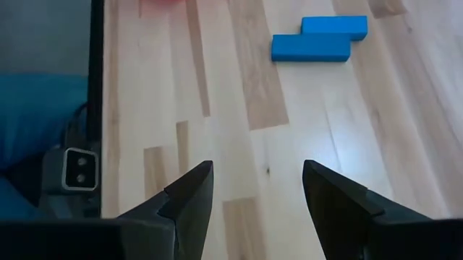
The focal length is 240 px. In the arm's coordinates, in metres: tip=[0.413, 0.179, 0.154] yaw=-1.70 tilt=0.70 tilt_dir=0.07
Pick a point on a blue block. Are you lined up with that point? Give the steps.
Blue block: at (351, 25)
Going straight down, the gripper lands at: (269, 192)
Offset right in the picture ≈ 0.106 m
Offset up in the picture ≈ 0.188 m
Picture right, in the arm's axes = (cos(yaw), sin(yaw)) = (cos(-1.70), sin(-1.70)) = (-0.129, -0.992)
Picture up, in the arm's axes = (-sin(yaw), cos(yaw)) = (0.992, -0.129)
Move = offset right * picture right + offset up * picture up = 0.106 * (-0.129, -0.992) + 0.188 * (0.992, -0.129) = (0.173, -0.129) m
Goal = tip + move = (0.413, 0.179) + (0.173, -0.129) = (0.586, 0.050) m
Length of the move = sqrt(0.173^2 + (-0.129)^2) = 0.216 m
Lined up (within 0.02 m)? 0.216 >= 0.02, so no
